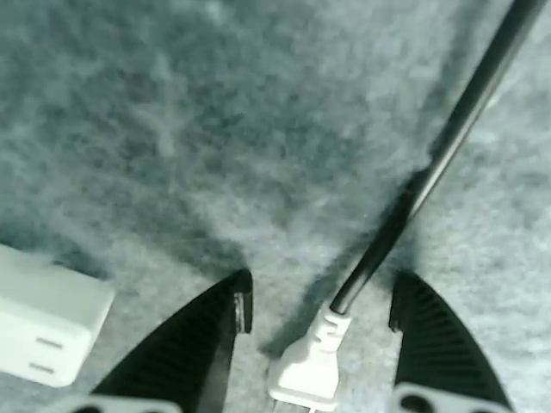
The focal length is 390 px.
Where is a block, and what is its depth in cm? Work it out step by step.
Position in the image: (48, 323)
Edge pixels: (24, 378), (59, 265)
Apparent size = sqrt((59 - 24)**2 + (378 - 265)**2) = 118 px
Real size ~ 3.5 cm
Depth = focal length * real size / apparent size = 390 * 3.5 / 118 = 11.6 cm
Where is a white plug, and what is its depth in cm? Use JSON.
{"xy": [303, 375], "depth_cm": 12.7}
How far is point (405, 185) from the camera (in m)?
0.099
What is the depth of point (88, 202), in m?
0.104
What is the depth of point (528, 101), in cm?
8.8
